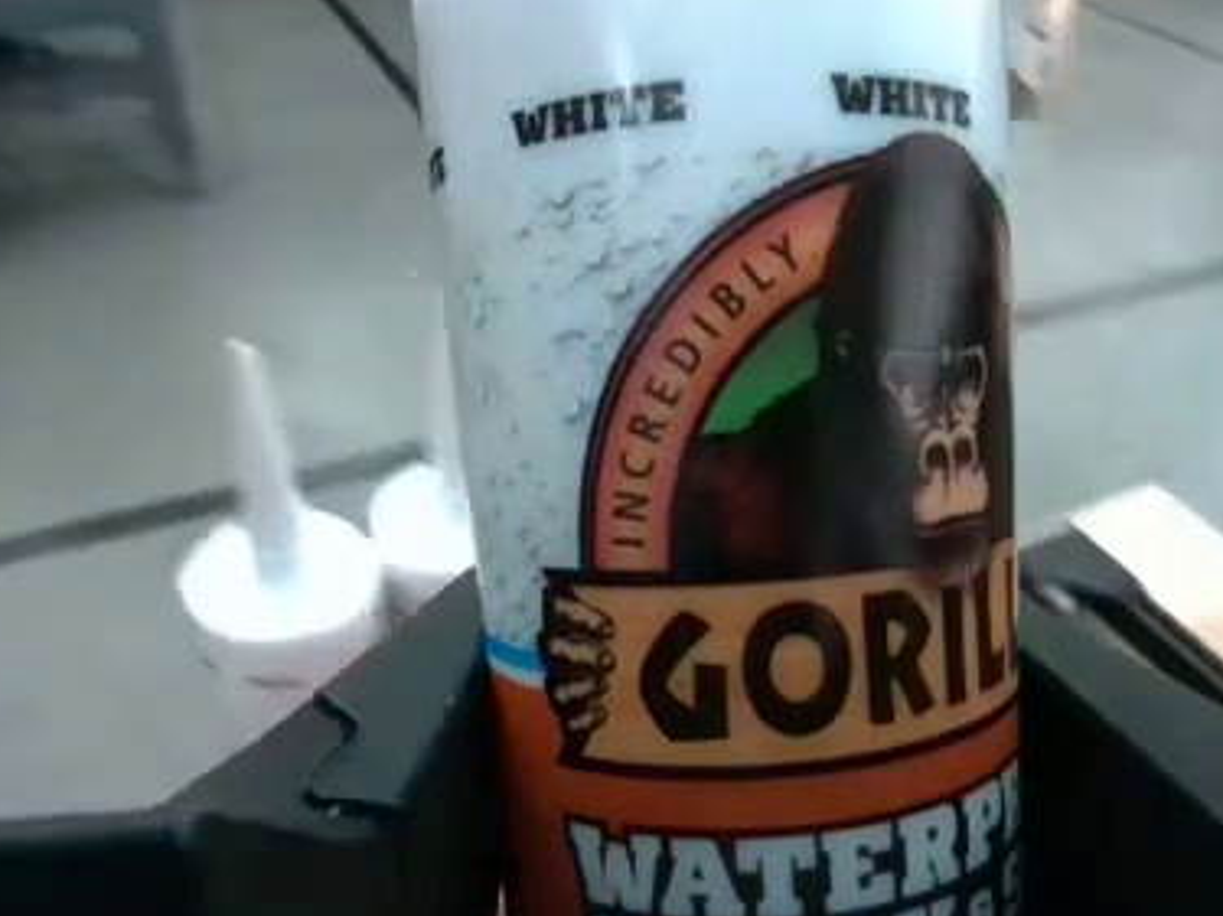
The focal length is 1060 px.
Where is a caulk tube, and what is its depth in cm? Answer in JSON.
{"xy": [712, 60], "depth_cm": 6.8}
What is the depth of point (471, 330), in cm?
7.9
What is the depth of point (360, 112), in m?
3.362
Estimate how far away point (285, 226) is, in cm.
271.6
